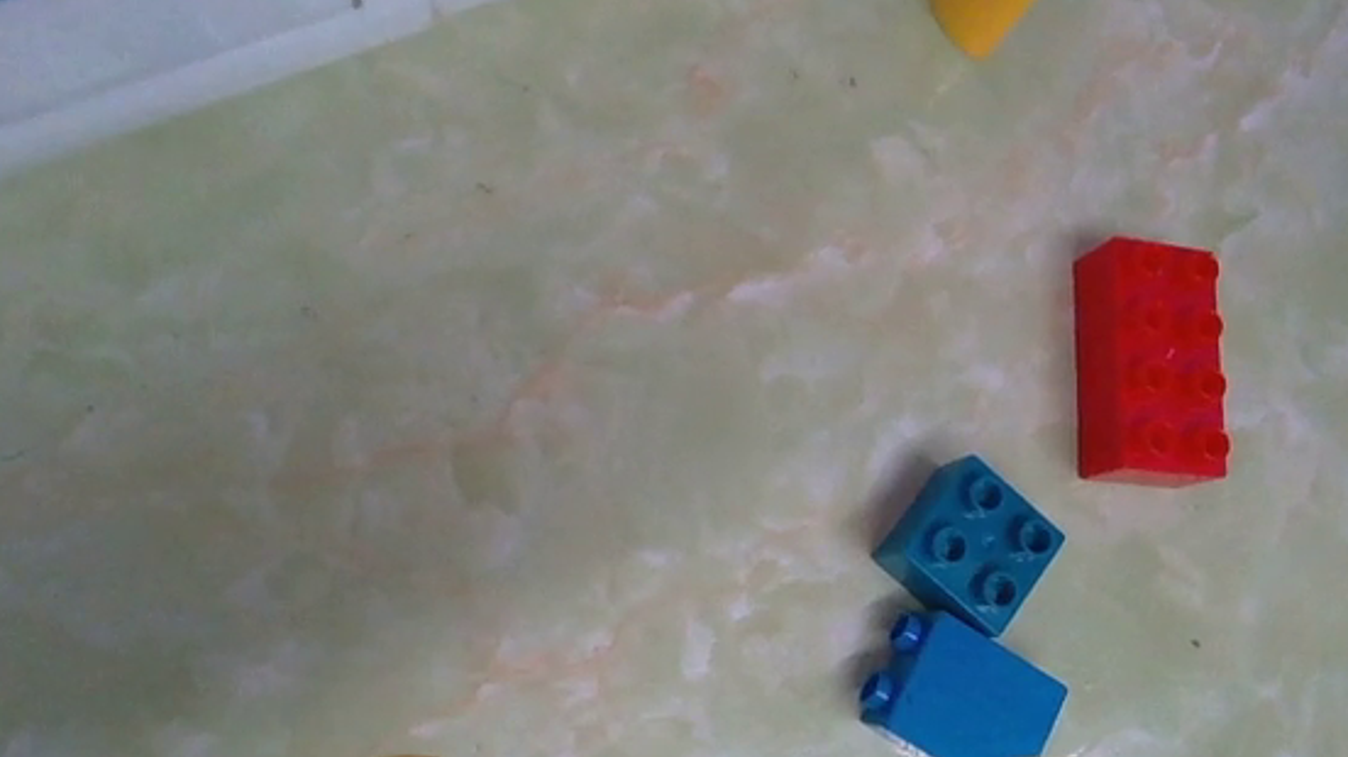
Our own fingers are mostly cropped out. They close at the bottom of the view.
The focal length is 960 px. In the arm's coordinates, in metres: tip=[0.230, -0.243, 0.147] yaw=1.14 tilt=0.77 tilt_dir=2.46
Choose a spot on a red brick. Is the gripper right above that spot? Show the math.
Red brick: at (1151, 362)
Spot straight below the gripper: (589, 704)
Offset right in the image ≈ 0.140 m
Offset up in the image ≈ 0.088 m
Image right, in the arm's axes = (cos(yaw), sin(yaw)) = (cos(1.14), sin(1.14)) = (0.418, 0.909)
Image up, in the arm's axes = (-sin(yaw), cos(yaw)) = (-0.909, 0.418)
Move = offset right × image right + offset up × image up = 0.140 × (0.418, 0.909) + 0.088 × (-0.909, 0.418) = (-0.021, 0.164) m
Target = tip + move = (0.230, -0.243) + (-0.021, 0.164) = (0.209, -0.079) m
Distance to move = √((-0.021)² + 0.164²) = 0.165 m
Lined up (within 0.02 m)? 0.165 ≥ 0.02, so no
